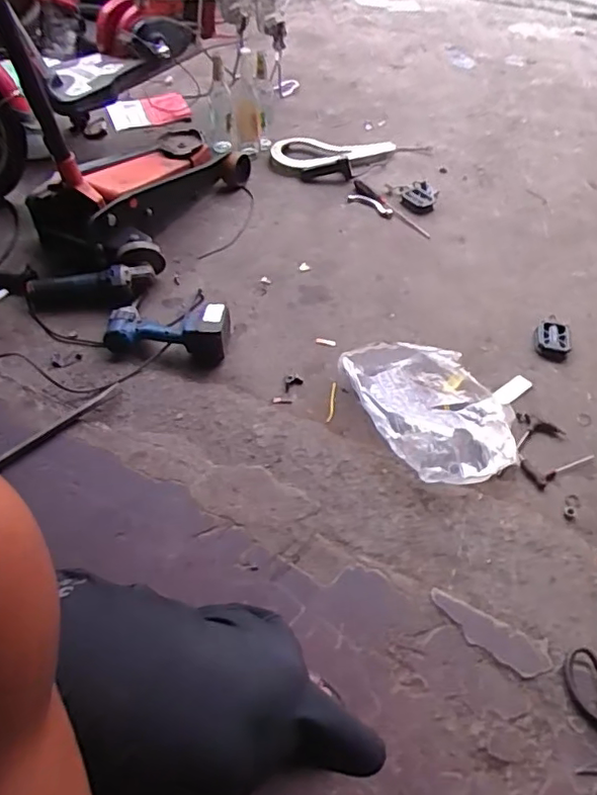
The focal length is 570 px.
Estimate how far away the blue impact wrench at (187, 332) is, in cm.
116.7
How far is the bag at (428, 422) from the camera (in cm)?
105.2
